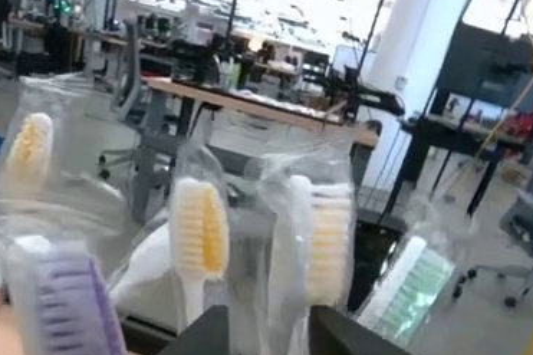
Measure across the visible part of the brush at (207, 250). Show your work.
Real span ≈ 1.7 cm
Edge pixels: (171, 252), (228, 249)
Span in the image = √((228 − 171)² + (252 − 249)²) = 57 px
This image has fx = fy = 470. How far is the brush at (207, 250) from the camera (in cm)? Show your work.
Distance = focal length × real span / span in the image = 470 × 1.7 / 57 = 14.0 cm
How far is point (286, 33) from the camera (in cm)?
426.2
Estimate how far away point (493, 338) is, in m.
2.433
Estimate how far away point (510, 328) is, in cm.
259.9
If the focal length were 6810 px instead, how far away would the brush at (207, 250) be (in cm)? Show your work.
Distance = focal length × real span / span in the image = 6810 × 1.7 / 57 = 203.1 cm
